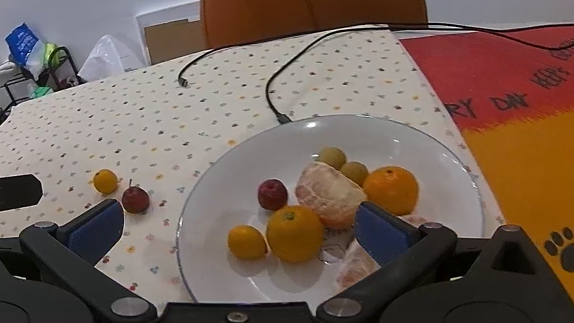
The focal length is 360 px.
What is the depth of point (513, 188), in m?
0.233
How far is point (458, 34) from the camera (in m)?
0.462
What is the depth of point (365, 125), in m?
0.294
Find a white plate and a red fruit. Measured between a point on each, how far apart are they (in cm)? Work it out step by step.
White plate: at (222, 201), depth ≈ 27.6 cm
Red fruit: at (271, 193), depth ≈ 27.5 cm
Difference across the image ≈ 3.8 cm
Depth difference = 27.6 − 27.5 = 0.1 cm
Straight-line distance = √(difference across the image² + depth difference²) = √(3.8² + 0.1²) = 3.8 cm
